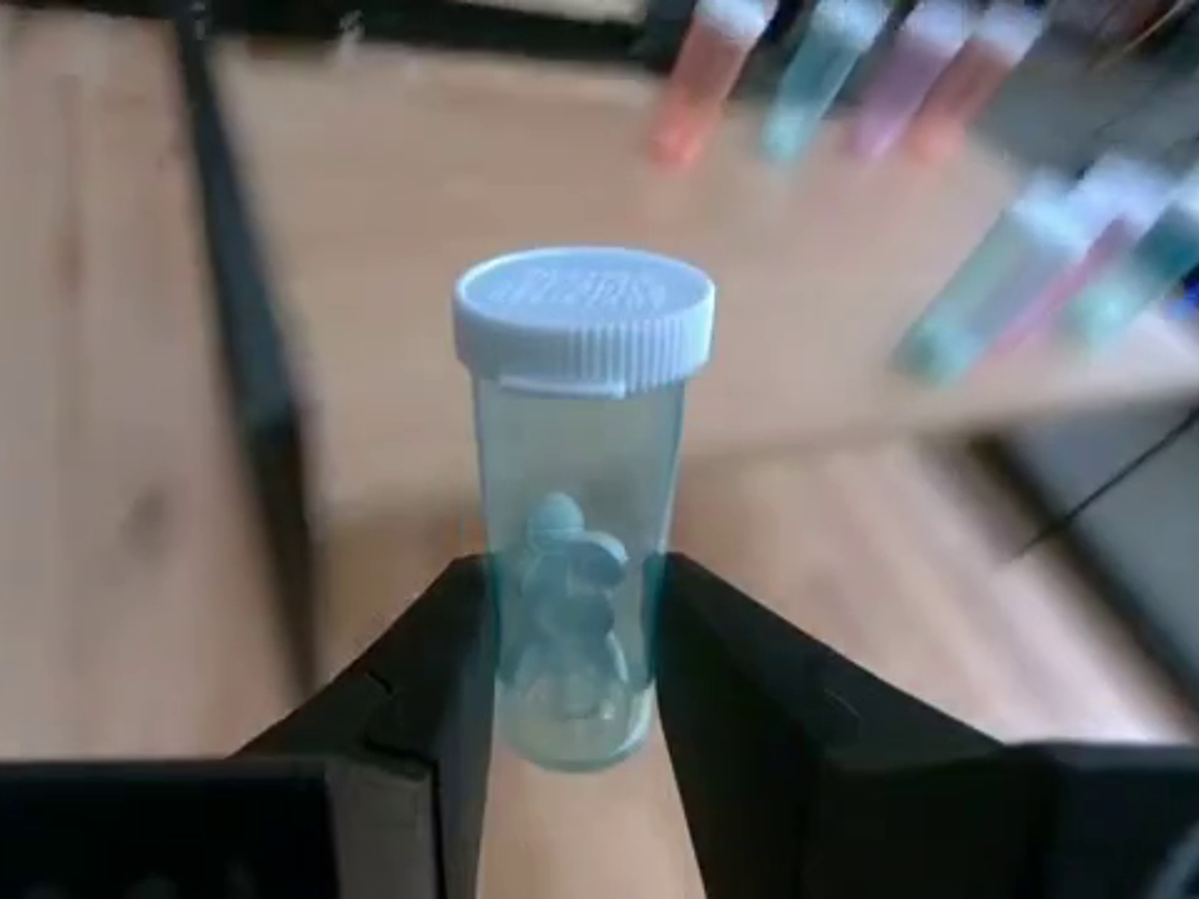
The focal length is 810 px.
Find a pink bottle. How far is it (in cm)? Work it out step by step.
Location: (703, 96)
Endpoints: (676, 64), (730, 90)
Apparent span = √((730 − 676)² + (90 − 64)²) = 60 px
Actual span ≈ 2.3 cm
Depth = focal length × actual span ÷ apparent span = 810 × 2.3 ÷ 60 = 31.0 cm
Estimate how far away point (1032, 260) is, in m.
0.24
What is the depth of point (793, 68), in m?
0.35
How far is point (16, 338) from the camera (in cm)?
37.7
